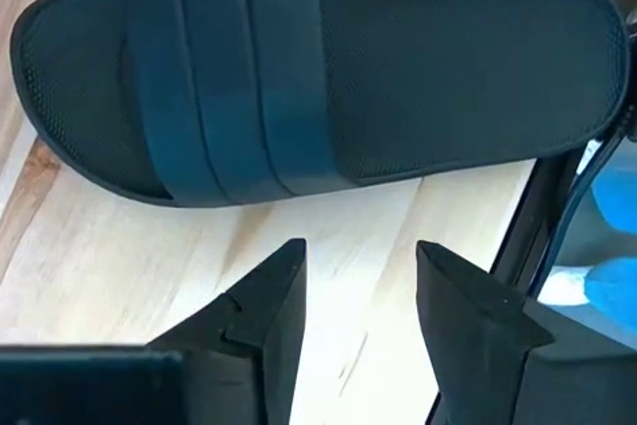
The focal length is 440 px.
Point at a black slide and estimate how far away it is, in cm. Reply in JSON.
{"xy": [248, 74], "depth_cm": 15.1}
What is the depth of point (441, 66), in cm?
17.8
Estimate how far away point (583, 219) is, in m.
0.221
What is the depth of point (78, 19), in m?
0.171
